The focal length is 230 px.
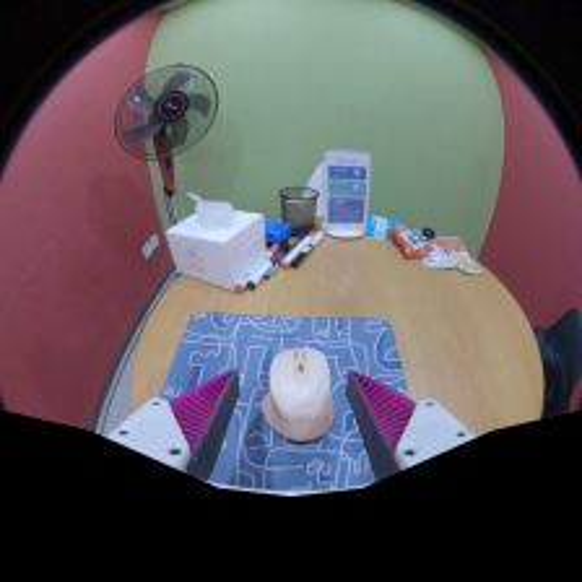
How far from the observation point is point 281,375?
0.695 ft

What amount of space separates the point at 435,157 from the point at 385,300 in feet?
3.995

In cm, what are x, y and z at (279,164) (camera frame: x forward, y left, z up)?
(111.6, 6.7, 68.8)

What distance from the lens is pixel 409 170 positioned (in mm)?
1053

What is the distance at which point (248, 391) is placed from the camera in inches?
9.45

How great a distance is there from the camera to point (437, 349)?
27.8 cm

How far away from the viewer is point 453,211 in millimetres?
1169

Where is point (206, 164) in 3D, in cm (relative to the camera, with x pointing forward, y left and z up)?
(110.4, 49.0, 72.4)

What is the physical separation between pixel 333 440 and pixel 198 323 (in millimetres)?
243

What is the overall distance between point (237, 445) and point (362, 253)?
16.68 inches

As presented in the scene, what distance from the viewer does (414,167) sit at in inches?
40.71

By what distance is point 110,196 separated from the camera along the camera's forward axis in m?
0.813

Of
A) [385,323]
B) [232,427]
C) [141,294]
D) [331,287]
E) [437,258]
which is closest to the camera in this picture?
[232,427]

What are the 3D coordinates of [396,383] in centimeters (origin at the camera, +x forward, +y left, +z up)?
(24.2, -12.9, -11.4)

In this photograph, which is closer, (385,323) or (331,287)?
(385,323)

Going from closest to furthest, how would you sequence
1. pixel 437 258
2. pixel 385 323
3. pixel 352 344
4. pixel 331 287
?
pixel 352 344
pixel 385 323
pixel 331 287
pixel 437 258

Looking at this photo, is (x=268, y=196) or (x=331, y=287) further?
(x=268, y=196)

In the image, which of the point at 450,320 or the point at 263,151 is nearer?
the point at 450,320

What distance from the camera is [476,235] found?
1.242 meters

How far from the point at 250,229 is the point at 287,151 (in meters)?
0.944

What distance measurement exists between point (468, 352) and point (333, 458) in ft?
0.868

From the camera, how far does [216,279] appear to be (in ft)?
1.229

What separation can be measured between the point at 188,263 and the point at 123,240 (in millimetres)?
1012
